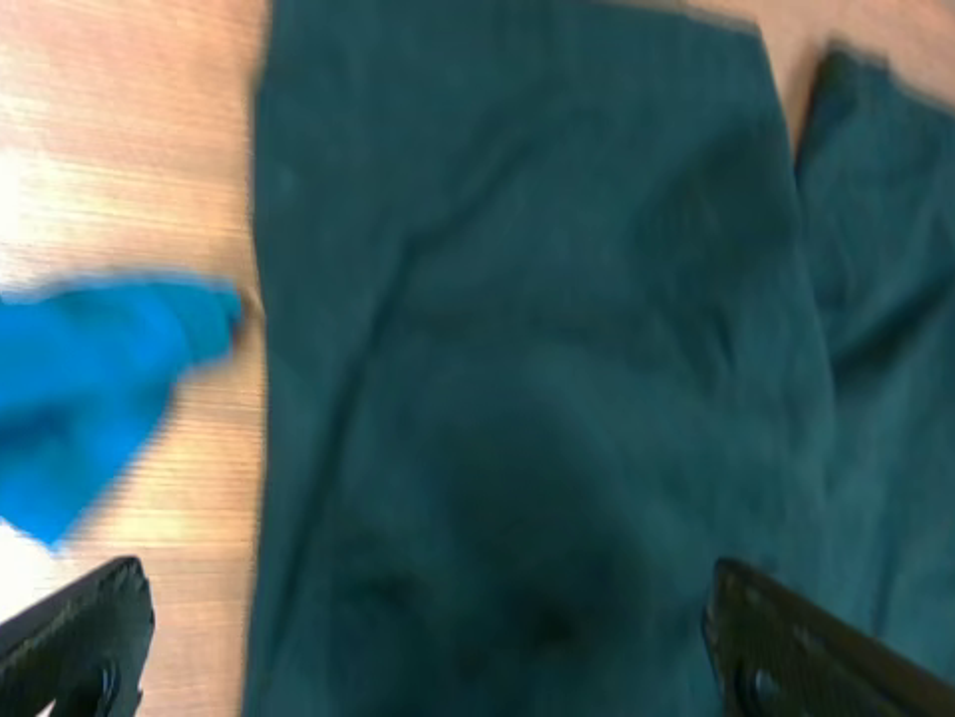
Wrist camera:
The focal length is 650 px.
Lateral offset, tool tip to the fabric at <659, 349>? (in centimetres) A rough figure will do.

11 right

How much distance separates the camera from the fabric at <659, 349>? (in centimetres) A rough figure will do. Just the number.

31

